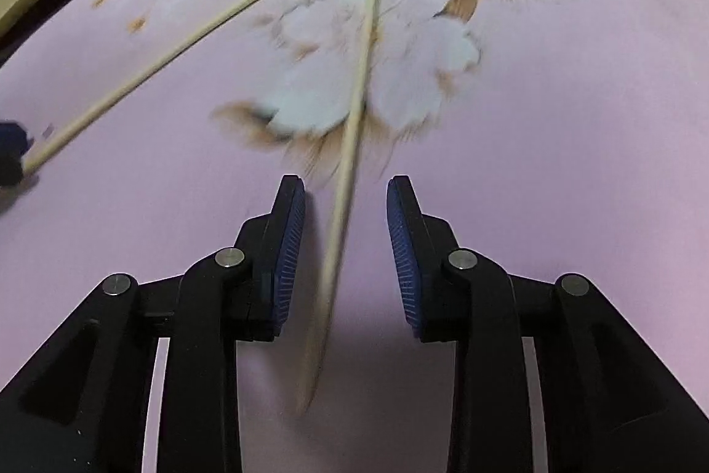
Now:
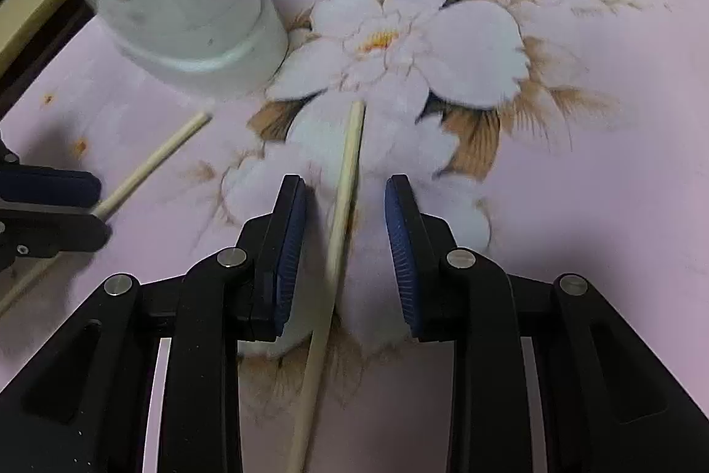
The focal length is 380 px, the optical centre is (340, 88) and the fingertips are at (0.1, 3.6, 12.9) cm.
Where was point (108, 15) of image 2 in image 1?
out of view
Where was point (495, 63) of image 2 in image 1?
out of view
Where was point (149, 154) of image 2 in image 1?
[208, 19]
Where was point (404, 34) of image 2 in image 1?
out of view
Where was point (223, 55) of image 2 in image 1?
out of view
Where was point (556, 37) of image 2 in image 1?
out of view
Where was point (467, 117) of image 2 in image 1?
out of view
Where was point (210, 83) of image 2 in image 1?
out of view
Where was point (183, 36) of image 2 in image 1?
out of view
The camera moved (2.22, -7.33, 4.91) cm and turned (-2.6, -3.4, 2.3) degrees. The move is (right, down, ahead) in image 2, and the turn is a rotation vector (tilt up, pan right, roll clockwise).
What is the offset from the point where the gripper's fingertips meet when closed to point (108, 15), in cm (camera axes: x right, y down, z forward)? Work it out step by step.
Same point in image 1: out of view, so can't triangulate
Depth ≈ 14.3 cm
Right of the camera ≈ -10.3 cm
Down from the camera ≈ -3.3 cm
Offset = (right, down, depth) − fingertips = (-10.3, -3.3, 14.3) − (0.1, 3.6, 12.9) = (-10.4, -6.9, 1.4) cm
Is that point where the fingertips would close? no
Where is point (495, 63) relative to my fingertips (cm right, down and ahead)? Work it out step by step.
Same point in image 1: out of view, so can't triangulate
Depth ≈ 13.8 cm
Right of the camera ≈ 6.0 cm
Down from the camera ≈ -1.0 cm
Offset = (right, down, depth) − fingertips = (6.0, -1.0, 13.8) − (0.1, 3.6, 12.9) = (5.9, -4.6, 0.9) cm
Is that point where the fingertips would close? no
